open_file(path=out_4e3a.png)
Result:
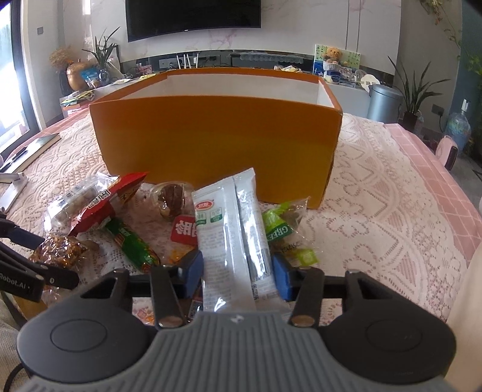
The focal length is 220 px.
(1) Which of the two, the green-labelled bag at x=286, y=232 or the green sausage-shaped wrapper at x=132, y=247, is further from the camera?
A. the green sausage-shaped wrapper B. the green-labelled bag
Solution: A
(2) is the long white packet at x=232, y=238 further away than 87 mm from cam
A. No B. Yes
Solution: B
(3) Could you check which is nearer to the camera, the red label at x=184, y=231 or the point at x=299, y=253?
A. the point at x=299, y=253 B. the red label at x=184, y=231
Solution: A
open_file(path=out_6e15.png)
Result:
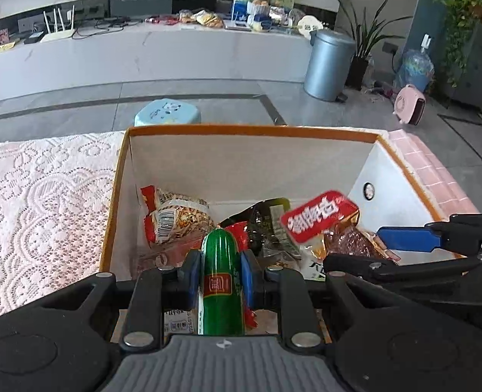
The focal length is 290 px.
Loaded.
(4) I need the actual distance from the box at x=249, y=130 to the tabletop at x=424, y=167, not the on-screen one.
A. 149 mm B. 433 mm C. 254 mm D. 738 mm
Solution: B
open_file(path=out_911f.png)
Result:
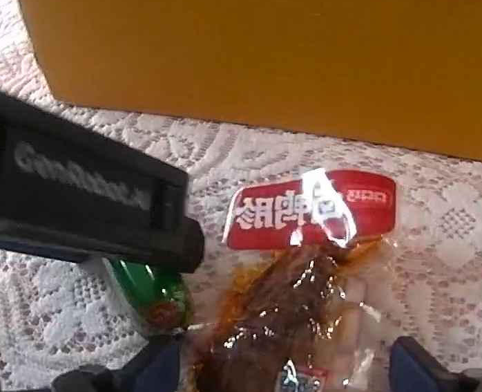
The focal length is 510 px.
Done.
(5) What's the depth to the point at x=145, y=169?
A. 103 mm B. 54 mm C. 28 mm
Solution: A
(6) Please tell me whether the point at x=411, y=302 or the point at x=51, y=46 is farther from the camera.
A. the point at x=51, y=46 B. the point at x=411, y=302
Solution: A
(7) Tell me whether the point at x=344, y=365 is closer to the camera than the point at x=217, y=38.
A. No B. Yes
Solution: B
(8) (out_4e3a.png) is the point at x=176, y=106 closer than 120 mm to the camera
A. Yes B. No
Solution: B
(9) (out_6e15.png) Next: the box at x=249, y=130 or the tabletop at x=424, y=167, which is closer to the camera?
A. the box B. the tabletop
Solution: A
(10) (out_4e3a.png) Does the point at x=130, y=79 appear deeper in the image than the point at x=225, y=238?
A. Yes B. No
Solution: A
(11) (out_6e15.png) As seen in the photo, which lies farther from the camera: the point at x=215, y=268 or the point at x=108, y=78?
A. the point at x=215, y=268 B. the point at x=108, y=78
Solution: B
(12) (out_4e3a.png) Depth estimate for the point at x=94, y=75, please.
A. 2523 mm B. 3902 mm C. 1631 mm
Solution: C
